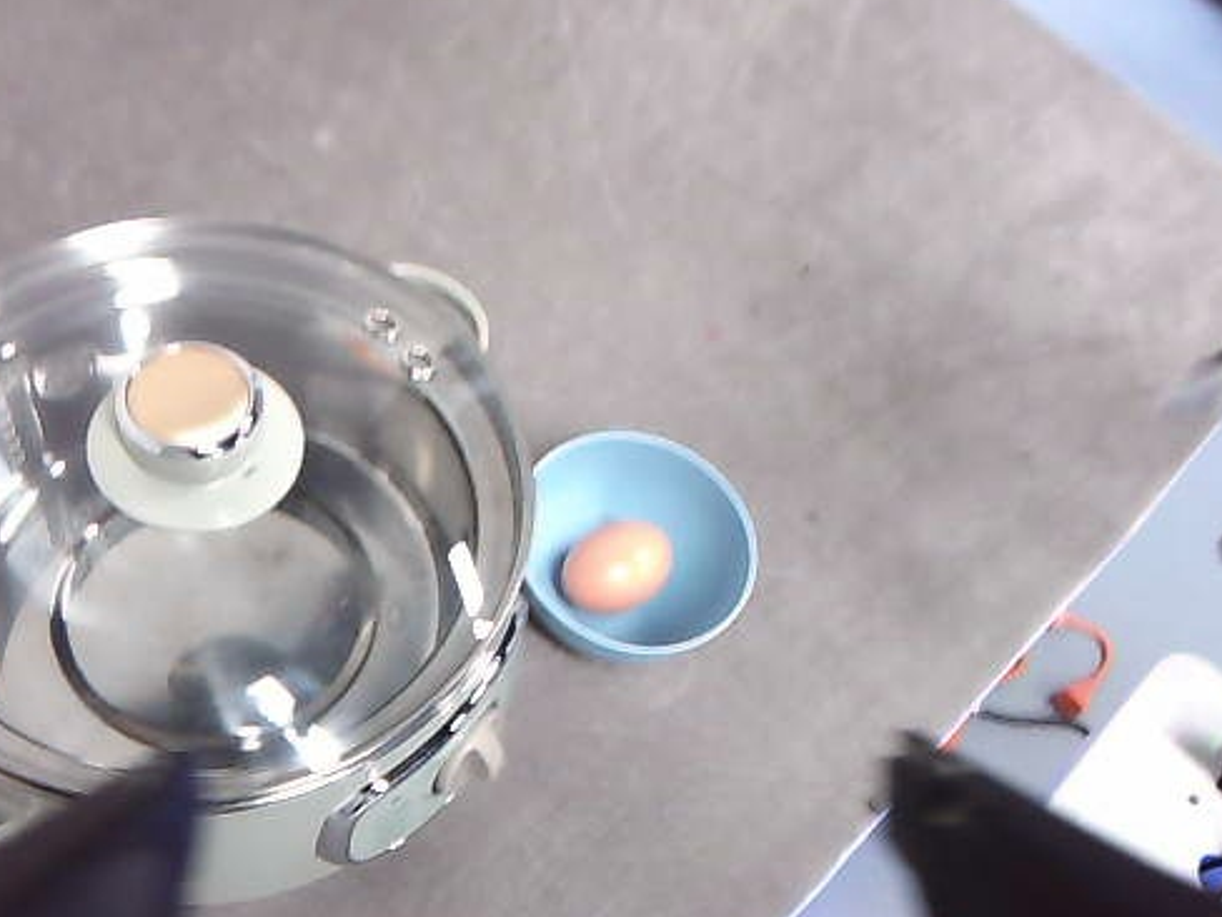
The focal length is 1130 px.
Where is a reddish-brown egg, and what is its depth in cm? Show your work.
Location: (617, 564)
Edge pixels: (564, 567), (672, 567)
Apparent size = 672 - 564 = 108 px
Actual size ≈ 5.3 cm
Distance = focal length · actual size / apparent size = 1130 · 5.3 / 108 = 55.5 cm
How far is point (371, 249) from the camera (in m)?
0.664
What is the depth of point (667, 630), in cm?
53.8
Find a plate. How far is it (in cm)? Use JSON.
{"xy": [692, 504], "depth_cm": 56.4}
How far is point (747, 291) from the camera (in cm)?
70.2
